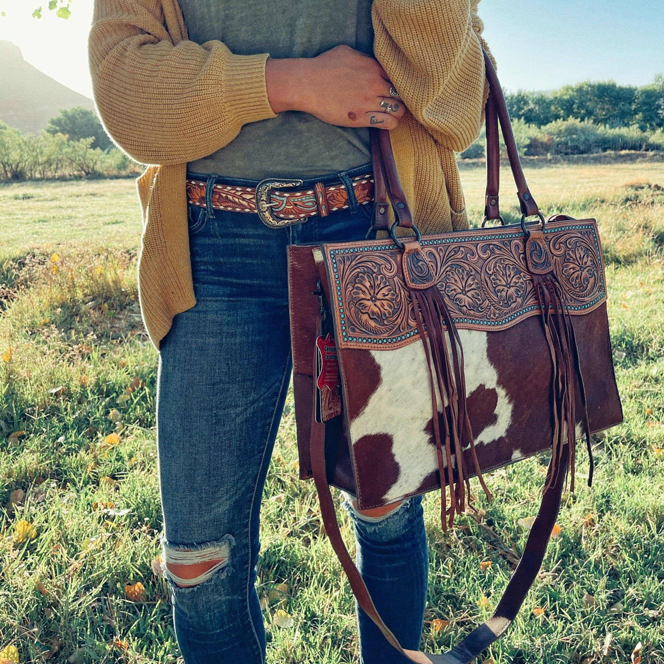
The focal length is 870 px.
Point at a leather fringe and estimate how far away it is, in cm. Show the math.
Position in the image: (453, 395)
Edges: (433, 285), (451, 527)
Apparent size = √((451 − 433)² + (527 − 285)²) = 243 px
Actual size ≈ 28.8 cm
Depth = focal length × actual size / apparent size = 870 × 28.8 / 243 = 103.1 cm
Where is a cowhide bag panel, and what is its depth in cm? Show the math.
Position in the image: (485, 344)
Edges: (347, 411), (601, 278)
Apparent size = √((601 − 347)² + (411 − 278)²) = 287 px
Actual size ≈ 35.3 cm
Depth = focal length × actual size / apparent size = 870 × 35.3 / 287 = 107.0 cm
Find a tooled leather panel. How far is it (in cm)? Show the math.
Position in the image: (461, 279)
Edges: (333, 299), (602, 261)
Apparent size = √((602 − 333)² + (299 − 261)²) = 272 px
Actual size ≈ 33.4 cm
Depth = focal length × actual size / apparent size = 870 × 33.4 / 272 = 106.8 cm
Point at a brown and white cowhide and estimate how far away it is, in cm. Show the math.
Position in the image: (489, 404)
Edges: (351, 439), (606, 356)
Apparent size = √((606 − 351)² + (439 − 356)²) = 268 px
Actual size ≈ 32.4 cm
Depth = focal length × actual size / apparent size = 870 × 32.4 / 268 = 105.2 cm
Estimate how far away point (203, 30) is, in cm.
108.5
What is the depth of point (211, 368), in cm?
106.1
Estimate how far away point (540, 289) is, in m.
1.14
